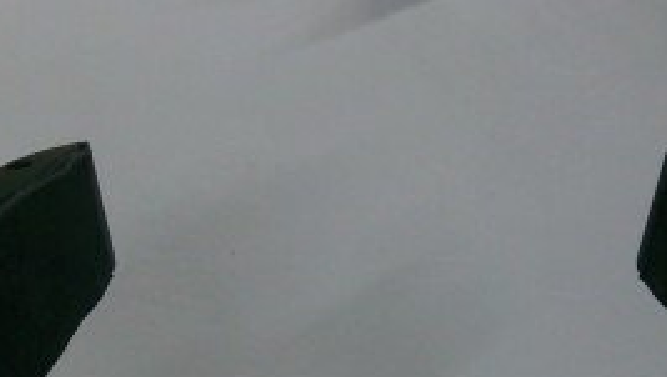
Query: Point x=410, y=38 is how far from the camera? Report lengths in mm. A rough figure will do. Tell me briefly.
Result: Judging by eye, point x=410, y=38 is 304 mm from the camera.
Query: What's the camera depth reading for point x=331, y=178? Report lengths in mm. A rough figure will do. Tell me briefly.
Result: The depth of point x=331, y=178 is 240 mm.
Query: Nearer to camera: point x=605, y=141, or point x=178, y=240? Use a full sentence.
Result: Comparing how far point x=605, y=141 and point x=178, y=240 are from the camera, the nearer is point x=178, y=240.
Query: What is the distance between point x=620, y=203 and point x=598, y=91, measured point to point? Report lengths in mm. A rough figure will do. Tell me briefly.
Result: distance from point x=620, y=203 to point x=598, y=91 is roughly 76 mm
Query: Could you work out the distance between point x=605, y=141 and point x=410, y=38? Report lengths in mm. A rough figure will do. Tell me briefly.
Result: distance from point x=605, y=141 to point x=410, y=38 is roughly 116 mm
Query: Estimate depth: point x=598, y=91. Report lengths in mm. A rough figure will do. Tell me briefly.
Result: The z-distance from the camera to point x=598, y=91 is 288 mm.
